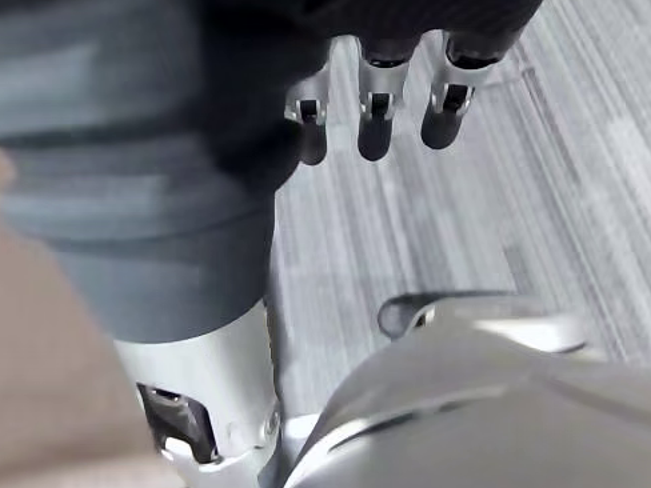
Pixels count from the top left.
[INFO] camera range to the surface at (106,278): 5.7 centimetres
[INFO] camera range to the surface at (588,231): 58.3 centimetres
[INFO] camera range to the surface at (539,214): 60.2 centimetres
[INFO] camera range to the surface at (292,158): 6.4 centimetres
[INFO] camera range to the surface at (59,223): 5.2 centimetres
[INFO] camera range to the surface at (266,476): 8.2 centimetres
